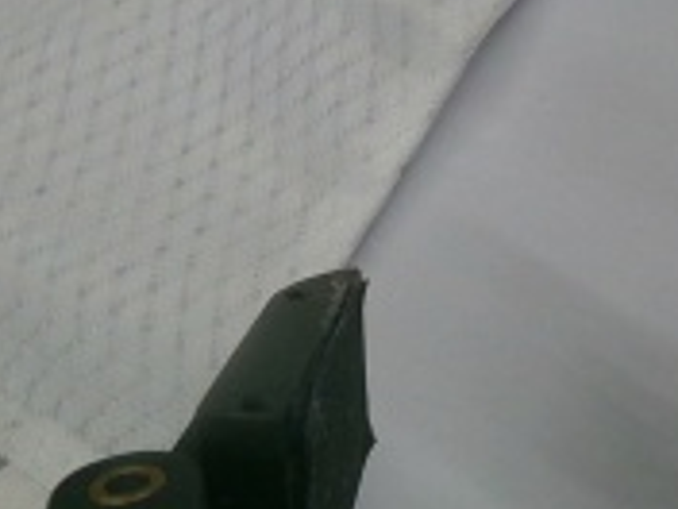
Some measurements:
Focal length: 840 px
distance from camera to the surface at [464, 117], in m? Round it.
The depth is 0.16 metres.
Check whether the distance from the camera to the surface at [656, 156] is below 0.079 metres.
nope
So how far away from us is the surface at [537, 40] in this picture, in m? Round it.
0.17 metres.
Using depth, how far is the surface at [55, 352] from the surface at [537, 40], in m? Round it.
I'd say 0.11 metres.
From where this photo was taken, how far away is the surface at [55, 352], in m? Round it.
The camera is 0.16 metres from the surface at [55, 352].
